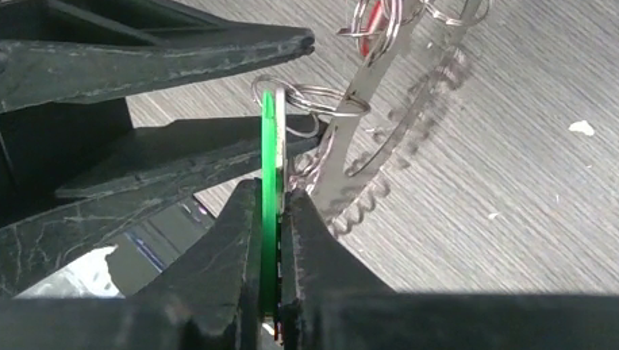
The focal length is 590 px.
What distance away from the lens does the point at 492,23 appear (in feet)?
0.928

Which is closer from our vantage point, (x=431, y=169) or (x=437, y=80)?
(x=437, y=80)

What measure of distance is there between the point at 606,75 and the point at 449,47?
72mm

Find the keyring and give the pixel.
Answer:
[383,73]

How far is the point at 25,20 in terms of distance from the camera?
0.157 meters

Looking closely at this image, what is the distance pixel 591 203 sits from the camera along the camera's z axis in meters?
0.293

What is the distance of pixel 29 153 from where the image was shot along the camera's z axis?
0.547 feet

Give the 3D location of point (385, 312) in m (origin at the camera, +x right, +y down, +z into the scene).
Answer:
(0.004, 0.008, 0.035)

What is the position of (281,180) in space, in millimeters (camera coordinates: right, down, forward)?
(-6, 1, 121)

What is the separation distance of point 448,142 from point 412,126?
20 millimetres

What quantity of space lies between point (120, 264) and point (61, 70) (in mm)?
306

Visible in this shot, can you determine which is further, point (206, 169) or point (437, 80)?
point (437, 80)

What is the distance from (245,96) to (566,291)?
0.204 metres

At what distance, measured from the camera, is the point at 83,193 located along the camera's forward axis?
0.151 metres

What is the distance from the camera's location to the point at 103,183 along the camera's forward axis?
151mm

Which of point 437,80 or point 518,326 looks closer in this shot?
point 518,326

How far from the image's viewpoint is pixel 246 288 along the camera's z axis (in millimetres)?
84

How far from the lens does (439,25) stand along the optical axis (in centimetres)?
28.9
